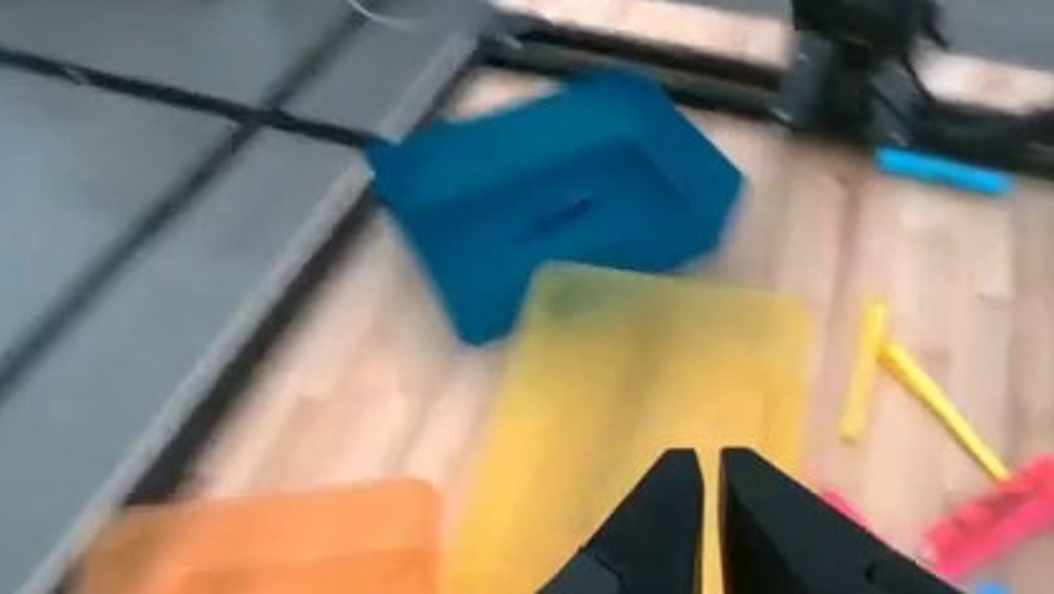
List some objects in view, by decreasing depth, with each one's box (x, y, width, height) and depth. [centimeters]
- bright blue marker: [875, 148, 139, 48]; 74.2 cm
- blue plastic bin: [365, 73, 377, 272]; 73.7 cm
- yellow marker: [880, 342, 129, 141]; 60.5 cm
- yellow marker: [838, 302, 50, 141]; 57.3 cm

